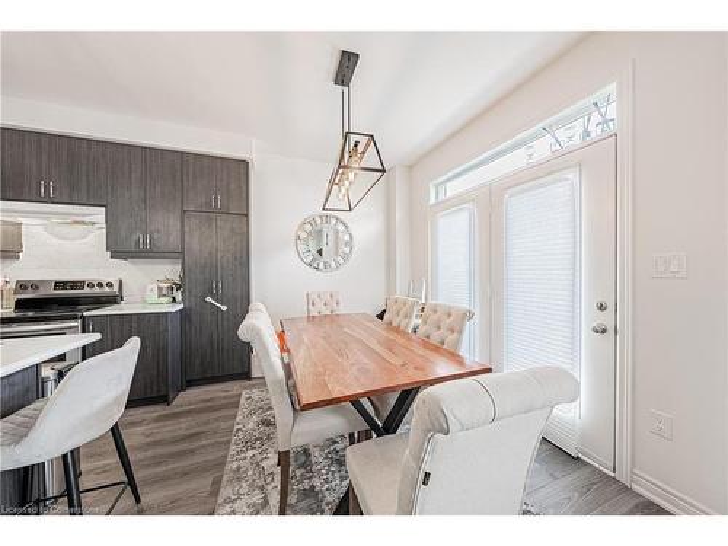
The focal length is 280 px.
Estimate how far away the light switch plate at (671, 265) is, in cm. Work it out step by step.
Endpoints: (652, 265), (686, 265)
Actual span ~ 17.6 cm
Span in pixels = 686 - 652 = 34 px
Distance from the camera = focal length * actual span / span in pixels = 280 * 17.6 / 34 = 144.9 cm
